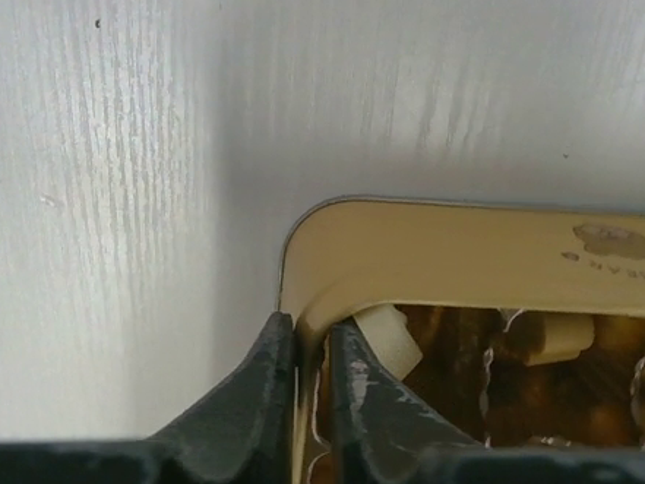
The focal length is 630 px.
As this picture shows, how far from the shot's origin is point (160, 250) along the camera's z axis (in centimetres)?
18.1

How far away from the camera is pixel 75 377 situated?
0.640 ft

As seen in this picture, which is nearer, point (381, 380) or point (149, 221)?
point (381, 380)

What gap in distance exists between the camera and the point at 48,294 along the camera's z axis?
18.2 cm

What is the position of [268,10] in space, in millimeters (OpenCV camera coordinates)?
(-14, -58, 157)

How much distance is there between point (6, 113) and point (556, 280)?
0.14m

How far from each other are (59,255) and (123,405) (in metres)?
0.06

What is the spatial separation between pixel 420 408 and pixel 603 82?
0.13 metres

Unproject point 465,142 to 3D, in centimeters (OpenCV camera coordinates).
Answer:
(4.0, -2.8, 17.9)

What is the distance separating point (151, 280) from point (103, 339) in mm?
26

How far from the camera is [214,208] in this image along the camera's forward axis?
0.582 ft

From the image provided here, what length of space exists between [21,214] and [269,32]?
8.3 centimetres

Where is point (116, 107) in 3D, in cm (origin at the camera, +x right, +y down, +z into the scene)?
(-5.3, -3.5, 16.2)

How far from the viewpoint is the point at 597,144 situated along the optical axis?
0.603 feet

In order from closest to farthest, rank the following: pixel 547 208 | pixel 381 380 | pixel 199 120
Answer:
pixel 381 380 → pixel 199 120 → pixel 547 208

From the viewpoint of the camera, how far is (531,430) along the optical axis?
19.2 centimetres

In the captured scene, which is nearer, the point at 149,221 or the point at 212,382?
the point at 149,221

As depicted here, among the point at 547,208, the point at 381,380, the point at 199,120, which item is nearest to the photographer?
the point at 381,380

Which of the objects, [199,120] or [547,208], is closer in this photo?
[199,120]

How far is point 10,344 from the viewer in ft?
0.61

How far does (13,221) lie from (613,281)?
15.7 centimetres

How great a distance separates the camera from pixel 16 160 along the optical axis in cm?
16.5

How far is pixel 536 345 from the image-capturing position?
0.18 meters
